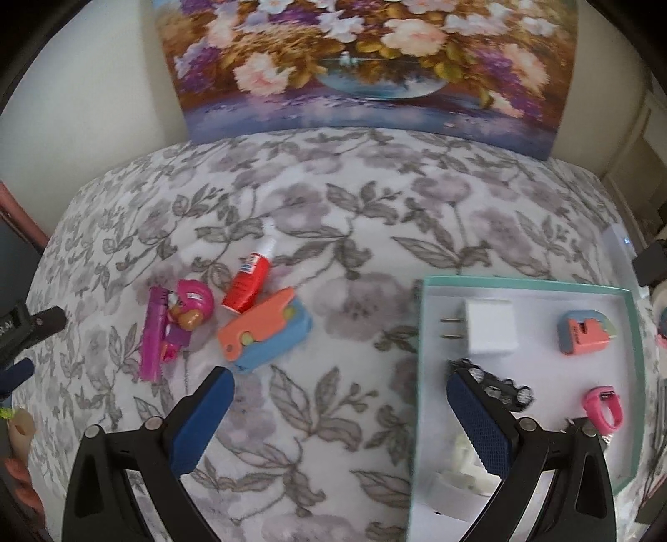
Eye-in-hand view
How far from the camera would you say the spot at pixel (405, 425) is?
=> 161 millimeters
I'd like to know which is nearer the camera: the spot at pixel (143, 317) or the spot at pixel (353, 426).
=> the spot at pixel (353, 426)
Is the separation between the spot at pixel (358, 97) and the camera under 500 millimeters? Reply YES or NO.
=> YES
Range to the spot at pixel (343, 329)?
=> 193 millimeters
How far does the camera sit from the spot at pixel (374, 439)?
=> 159 millimeters
